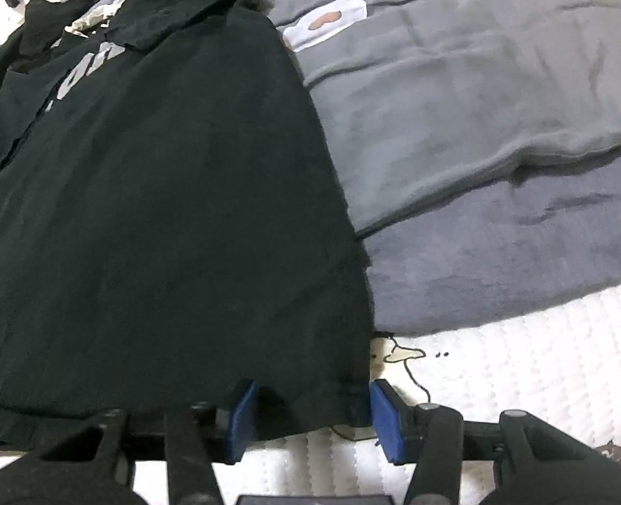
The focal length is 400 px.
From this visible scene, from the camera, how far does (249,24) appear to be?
0.848ft

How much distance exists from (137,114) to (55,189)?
3.50 inches

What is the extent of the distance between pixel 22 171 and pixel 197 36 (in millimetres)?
220

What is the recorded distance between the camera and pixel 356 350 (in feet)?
0.52

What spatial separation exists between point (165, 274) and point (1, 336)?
0.17 metres

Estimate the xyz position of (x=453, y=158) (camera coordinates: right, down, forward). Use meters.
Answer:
(0.067, -0.045, 0.175)

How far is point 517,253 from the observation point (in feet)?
0.52

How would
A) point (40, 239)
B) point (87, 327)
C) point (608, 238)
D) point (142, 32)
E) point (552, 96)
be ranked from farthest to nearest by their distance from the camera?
1. point (142, 32)
2. point (40, 239)
3. point (87, 327)
4. point (552, 96)
5. point (608, 238)

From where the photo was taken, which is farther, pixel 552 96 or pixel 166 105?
pixel 166 105

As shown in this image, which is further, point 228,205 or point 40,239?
point 40,239

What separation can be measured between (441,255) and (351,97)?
103 millimetres

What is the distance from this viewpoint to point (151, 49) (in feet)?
1.08

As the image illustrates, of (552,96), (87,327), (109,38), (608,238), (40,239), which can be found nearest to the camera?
(608,238)

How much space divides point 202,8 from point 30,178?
0.23 metres

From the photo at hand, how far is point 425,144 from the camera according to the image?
0.601ft

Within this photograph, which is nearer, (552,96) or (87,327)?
(552,96)

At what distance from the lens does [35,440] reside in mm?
183

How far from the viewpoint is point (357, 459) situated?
14.6 centimetres

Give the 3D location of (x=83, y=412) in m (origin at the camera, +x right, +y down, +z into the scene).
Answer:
(-0.127, 0.085, 0.181)

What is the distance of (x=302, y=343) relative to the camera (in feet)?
0.53

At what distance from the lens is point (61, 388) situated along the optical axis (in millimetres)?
190

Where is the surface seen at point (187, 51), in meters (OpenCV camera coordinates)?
(-0.103, -0.171, 0.294)

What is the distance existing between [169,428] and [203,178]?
0.16 m
